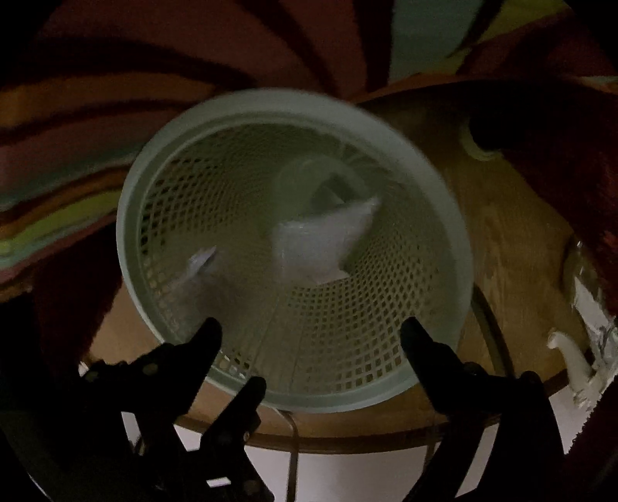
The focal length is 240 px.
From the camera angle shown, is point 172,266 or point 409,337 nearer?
point 409,337

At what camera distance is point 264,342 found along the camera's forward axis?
0.803 ft

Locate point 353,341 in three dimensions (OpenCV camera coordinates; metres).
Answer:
(0.040, 0.084, 0.218)

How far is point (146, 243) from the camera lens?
16.9 cm

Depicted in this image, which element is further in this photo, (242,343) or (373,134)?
(242,343)

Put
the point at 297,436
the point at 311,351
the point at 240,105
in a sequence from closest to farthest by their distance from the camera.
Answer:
the point at 240,105 < the point at 311,351 < the point at 297,436

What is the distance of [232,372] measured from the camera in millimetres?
214

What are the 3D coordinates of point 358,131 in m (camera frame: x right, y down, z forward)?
(0.021, -0.056, 0.095)

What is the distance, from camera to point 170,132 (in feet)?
0.322

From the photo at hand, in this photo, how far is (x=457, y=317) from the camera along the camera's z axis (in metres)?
0.127

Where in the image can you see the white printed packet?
[321,239]

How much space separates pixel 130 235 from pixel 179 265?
73 mm

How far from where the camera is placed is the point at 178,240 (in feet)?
0.671

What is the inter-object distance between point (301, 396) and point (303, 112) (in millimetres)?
228

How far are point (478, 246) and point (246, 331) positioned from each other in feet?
1.242

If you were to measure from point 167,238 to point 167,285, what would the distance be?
0.048m

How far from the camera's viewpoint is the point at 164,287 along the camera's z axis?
0.651 ft

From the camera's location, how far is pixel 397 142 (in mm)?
94
